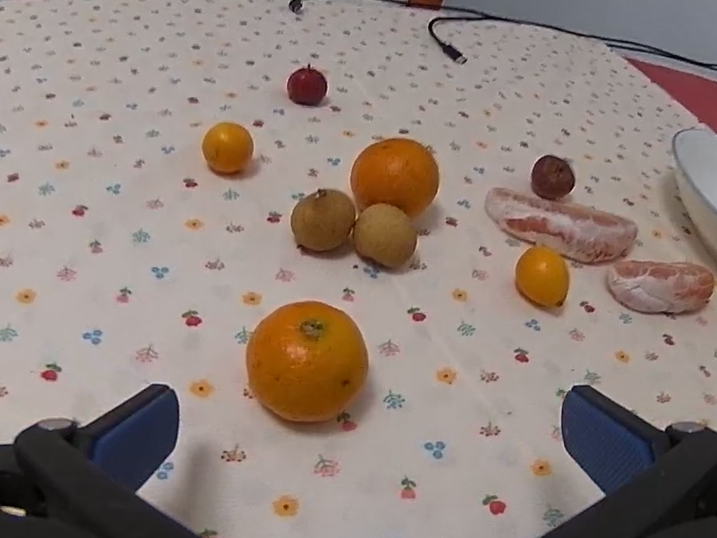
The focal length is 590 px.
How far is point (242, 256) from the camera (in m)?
0.245
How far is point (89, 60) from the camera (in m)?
0.354
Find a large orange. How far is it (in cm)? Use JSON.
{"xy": [397, 173], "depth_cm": 26.4}
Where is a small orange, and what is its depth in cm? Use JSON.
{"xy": [304, 356], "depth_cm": 17.4}
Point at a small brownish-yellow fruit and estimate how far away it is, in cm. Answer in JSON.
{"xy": [322, 219], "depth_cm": 24.4}
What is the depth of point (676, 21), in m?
1.063
